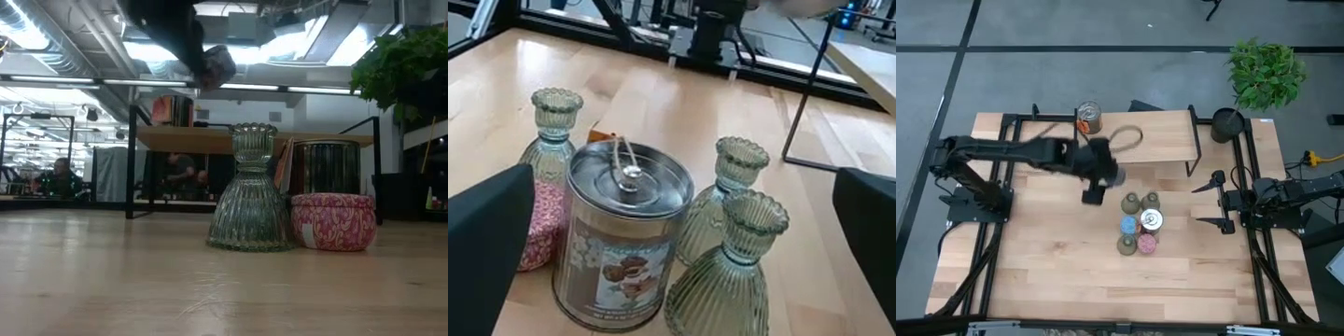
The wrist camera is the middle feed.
real length of the silvery can at (623,233) (millimeters):
111
the silvery can at (623,233)_width (millimeters):
64
